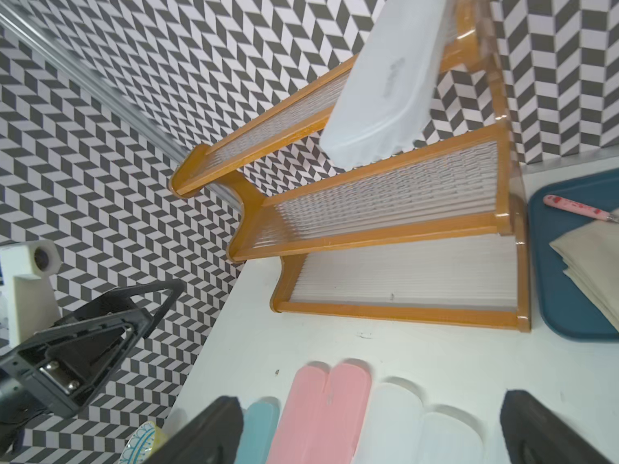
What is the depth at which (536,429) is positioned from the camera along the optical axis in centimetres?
6.1

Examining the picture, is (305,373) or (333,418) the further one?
(305,373)

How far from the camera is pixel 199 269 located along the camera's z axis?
849mm

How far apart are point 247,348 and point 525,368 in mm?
491

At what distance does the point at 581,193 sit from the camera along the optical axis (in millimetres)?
334

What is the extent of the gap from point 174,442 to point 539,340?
14.48 inches

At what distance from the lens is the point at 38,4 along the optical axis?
0.612 meters

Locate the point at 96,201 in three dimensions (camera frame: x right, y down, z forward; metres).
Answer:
(-0.481, -0.063, 0.704)

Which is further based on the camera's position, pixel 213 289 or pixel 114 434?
pixel 213 289

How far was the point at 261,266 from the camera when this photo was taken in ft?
2.305

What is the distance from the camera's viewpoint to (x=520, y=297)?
286mm

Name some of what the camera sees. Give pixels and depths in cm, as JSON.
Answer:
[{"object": "blue tray", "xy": [543, 252], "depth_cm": 32.5}]

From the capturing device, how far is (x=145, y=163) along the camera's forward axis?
2.565ft

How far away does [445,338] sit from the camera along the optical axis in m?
0.346

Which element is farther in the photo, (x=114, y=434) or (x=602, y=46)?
(x=114, y=434)

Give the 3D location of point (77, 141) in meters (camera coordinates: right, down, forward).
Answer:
(-0.509, -0.186, 0.693)

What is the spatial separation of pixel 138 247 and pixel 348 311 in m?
0.585

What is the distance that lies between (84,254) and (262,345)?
1.479 feet
